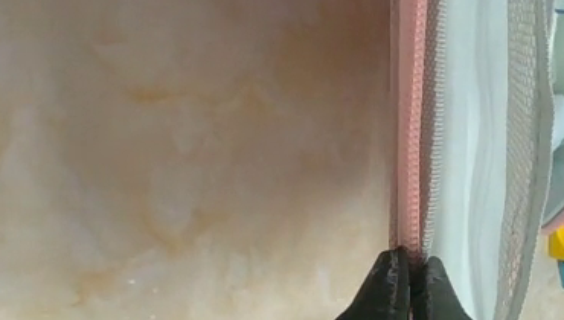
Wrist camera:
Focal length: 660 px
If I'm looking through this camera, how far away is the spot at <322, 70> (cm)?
33.7
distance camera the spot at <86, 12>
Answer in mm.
240
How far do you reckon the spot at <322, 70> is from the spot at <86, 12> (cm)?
13.0
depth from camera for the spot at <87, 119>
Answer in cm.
24.4
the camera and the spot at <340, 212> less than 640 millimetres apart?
Yes
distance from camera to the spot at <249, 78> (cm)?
29.9
